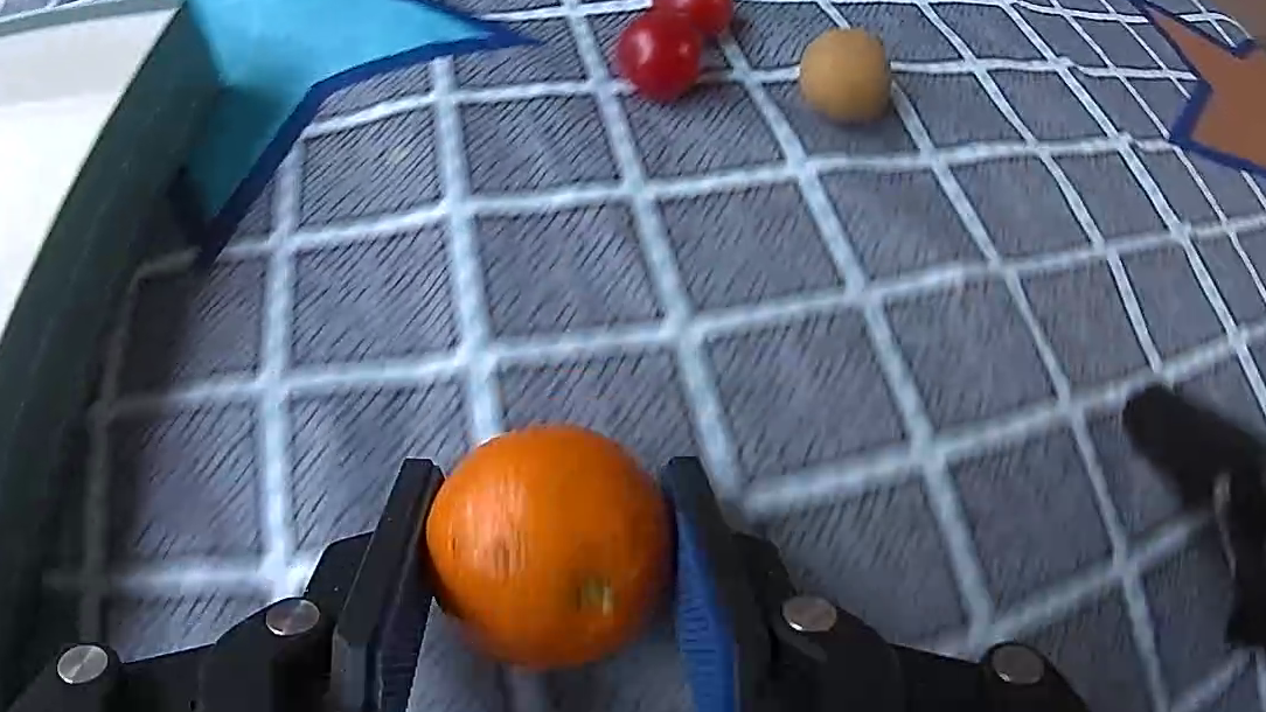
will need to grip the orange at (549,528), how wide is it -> About 3.4 cm
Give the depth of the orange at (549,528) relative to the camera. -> About 9.1 cm
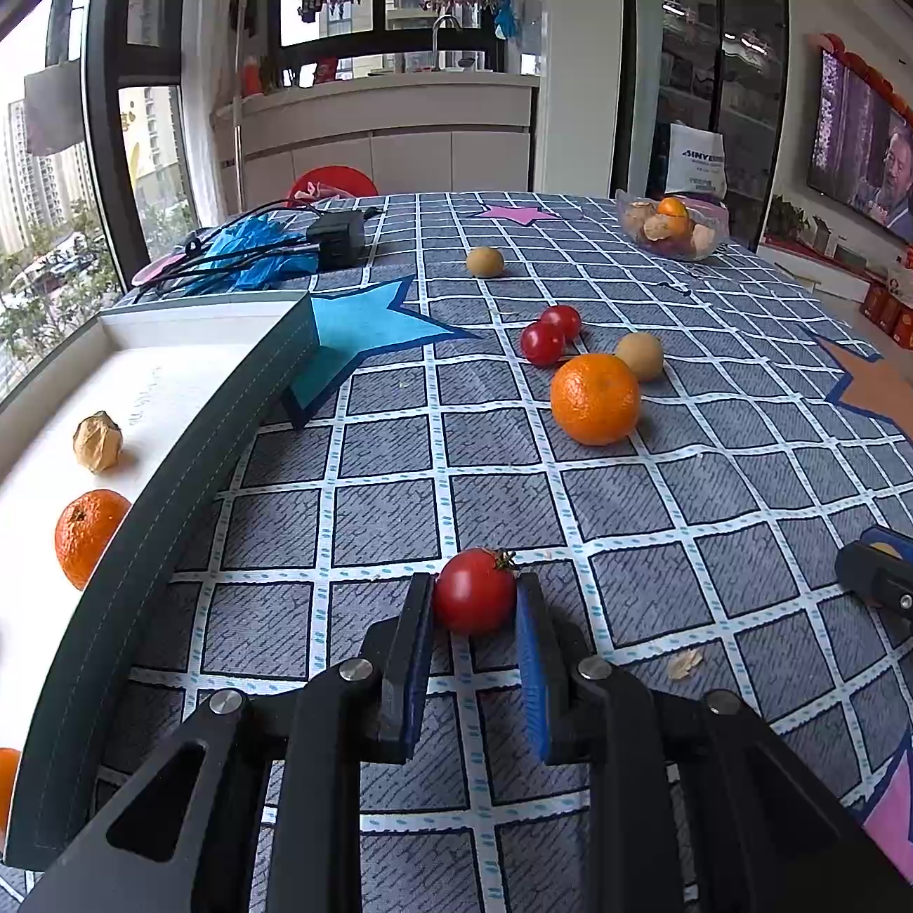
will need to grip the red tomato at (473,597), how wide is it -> About 2.2 cm
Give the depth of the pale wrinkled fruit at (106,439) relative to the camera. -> About 14.4 cm
